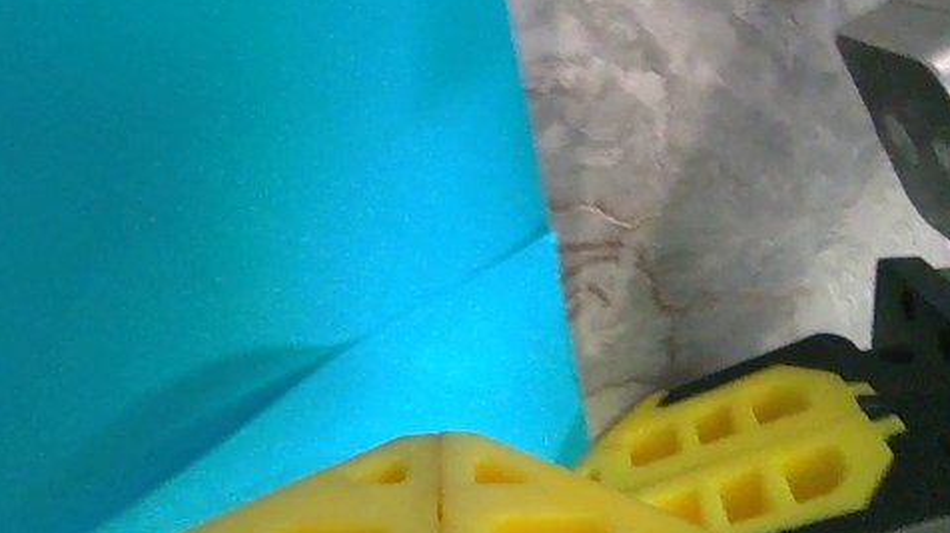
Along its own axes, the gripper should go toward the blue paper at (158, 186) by 0.035 metres left and 0.029 metres up.
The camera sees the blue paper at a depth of 0.098 metres.
